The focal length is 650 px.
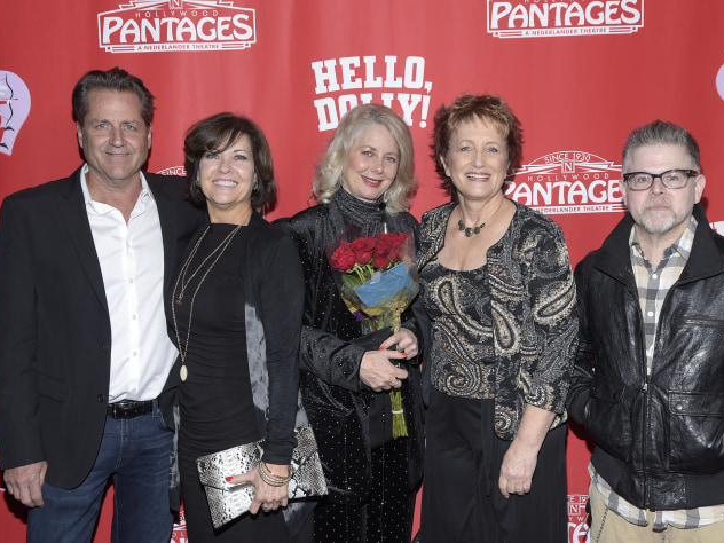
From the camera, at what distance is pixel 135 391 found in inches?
109

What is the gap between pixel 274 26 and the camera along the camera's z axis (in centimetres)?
354

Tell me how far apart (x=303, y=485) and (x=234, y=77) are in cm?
222

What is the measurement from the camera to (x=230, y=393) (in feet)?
8.03

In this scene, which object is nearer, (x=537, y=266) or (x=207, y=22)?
(x=537, y=266)

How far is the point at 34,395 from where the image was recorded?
266 cm

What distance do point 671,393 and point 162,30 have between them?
10.0 ft

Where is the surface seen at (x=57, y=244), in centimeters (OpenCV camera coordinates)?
(-124, -11, 266)

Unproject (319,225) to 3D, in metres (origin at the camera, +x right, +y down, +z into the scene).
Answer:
(-0.18, -0.20, 2.77)

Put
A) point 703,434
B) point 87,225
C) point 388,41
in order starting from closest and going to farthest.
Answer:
1. point 703,434
2. point 87,225
3. point 388,41

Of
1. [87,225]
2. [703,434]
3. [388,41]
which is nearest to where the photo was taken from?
[703,434]

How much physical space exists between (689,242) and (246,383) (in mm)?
1721

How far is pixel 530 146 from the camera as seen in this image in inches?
140

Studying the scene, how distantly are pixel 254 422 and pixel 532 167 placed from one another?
6.82ft

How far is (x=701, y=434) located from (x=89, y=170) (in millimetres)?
2651

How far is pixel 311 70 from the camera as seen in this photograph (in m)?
3.56

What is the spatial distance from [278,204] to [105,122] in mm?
1102

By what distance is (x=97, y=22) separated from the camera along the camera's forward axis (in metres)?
3.55

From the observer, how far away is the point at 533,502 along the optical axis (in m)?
2.54

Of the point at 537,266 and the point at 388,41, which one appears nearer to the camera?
the point at 537,266

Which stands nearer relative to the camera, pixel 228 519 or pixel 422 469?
pixel 228 519

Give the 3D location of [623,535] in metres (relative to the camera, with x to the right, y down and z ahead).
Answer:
(0.99, 1.00, 2.45)

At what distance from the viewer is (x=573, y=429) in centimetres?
370
